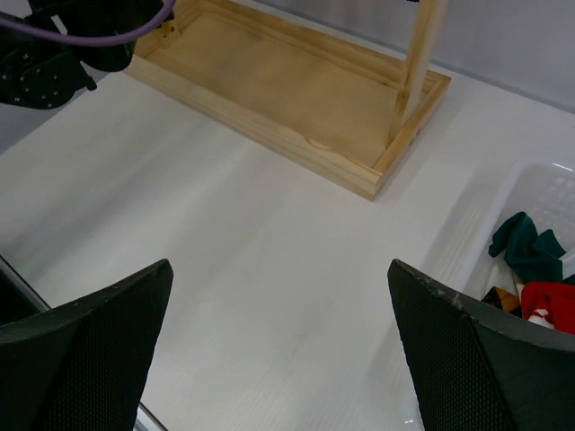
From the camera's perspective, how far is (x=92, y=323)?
0.088 meters

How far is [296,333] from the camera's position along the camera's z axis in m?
0.427

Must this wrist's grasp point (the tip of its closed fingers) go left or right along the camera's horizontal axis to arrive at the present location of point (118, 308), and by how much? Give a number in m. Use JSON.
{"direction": "left", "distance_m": 0.045}

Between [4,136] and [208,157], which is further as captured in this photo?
[4,136]

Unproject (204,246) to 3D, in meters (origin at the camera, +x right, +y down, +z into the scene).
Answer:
(-0.117, 0.040, 0.497)

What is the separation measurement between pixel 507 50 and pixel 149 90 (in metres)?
0.638

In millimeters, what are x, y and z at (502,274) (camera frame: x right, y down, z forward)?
(262, 68, 425)

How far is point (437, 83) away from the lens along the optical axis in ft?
1.787

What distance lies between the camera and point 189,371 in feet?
1.366

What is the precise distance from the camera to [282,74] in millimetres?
654

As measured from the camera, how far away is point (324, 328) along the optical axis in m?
0.428

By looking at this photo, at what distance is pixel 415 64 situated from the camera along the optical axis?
0.409 meters

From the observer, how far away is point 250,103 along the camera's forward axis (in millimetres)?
623

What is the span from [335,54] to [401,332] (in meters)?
0.606

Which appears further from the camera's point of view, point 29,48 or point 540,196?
point 540,196

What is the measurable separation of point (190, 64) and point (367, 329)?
591 millimetres

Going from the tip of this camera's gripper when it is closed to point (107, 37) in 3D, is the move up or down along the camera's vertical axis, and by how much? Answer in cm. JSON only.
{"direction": "up", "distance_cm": 18.9}

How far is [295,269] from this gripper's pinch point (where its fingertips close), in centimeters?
32.3

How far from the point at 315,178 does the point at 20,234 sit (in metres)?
0.462

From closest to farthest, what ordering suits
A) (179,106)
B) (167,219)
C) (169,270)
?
(169,270)
(167,219)
(179,106)

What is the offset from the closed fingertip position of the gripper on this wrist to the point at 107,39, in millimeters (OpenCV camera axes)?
(-164, -186, 175)

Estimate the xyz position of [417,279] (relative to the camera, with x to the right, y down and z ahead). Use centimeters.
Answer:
(4.4, 2.1, 12.0)

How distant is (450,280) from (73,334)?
44.8cm

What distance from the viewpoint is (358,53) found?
0.602m

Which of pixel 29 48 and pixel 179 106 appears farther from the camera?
pixel 179 106

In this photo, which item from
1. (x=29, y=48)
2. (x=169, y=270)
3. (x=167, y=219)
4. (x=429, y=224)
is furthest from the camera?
(x=167, y=219)

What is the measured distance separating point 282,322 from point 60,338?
1.238 ft
